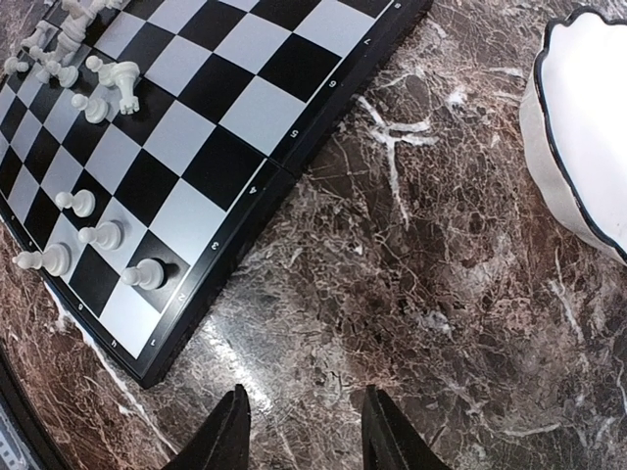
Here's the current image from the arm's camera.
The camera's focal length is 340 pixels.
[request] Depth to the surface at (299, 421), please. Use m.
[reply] 0.164 metres
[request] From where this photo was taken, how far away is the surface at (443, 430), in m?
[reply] 0.153 metres
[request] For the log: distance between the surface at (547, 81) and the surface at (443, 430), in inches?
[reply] 7.2 inches
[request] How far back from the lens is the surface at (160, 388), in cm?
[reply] 17.5 centimetres
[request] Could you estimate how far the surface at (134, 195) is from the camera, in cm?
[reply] 16.2 centimetres
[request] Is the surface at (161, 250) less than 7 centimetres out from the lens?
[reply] no
